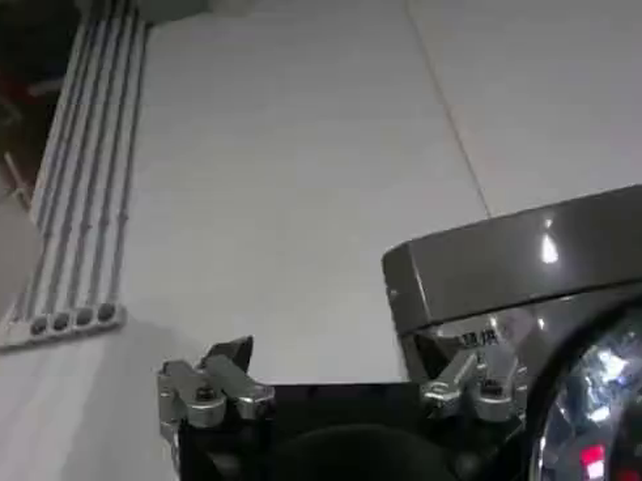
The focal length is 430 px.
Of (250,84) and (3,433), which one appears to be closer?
(3,433)

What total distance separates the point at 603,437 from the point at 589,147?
1493 millimetres

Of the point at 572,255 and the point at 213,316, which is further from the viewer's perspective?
the point at 213,316

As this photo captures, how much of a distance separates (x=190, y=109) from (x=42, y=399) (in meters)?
1.468

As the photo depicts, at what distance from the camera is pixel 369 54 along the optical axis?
2.173 meters

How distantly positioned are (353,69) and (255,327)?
1.356 m

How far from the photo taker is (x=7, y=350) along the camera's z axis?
5.523 ft

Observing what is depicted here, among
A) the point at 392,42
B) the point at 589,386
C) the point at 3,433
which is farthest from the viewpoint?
the point at 392,42

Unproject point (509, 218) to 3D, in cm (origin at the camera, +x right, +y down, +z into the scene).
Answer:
(27.1, -3.1, 62.3)

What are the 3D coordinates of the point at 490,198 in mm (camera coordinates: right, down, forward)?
(639, -159, 1626)

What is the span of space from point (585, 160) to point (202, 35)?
2.135 m

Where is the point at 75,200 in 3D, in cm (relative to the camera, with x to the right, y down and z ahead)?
(-116.6, -18.9, 203.4)

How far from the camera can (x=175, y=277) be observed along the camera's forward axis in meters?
1.708

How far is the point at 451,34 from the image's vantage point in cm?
213.1

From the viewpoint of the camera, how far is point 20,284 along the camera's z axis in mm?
1338

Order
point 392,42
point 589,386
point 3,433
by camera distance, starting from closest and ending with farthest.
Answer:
point 589,386, point 3,433, point 392,42

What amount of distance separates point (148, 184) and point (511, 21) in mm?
1907

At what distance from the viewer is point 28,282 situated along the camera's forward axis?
5.990ft

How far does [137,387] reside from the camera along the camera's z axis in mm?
1502

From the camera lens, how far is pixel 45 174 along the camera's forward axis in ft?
7.150

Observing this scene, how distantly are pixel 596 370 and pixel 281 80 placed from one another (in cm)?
202.4

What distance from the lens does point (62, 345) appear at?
1.649 m

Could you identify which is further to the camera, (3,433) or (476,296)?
(3,433)
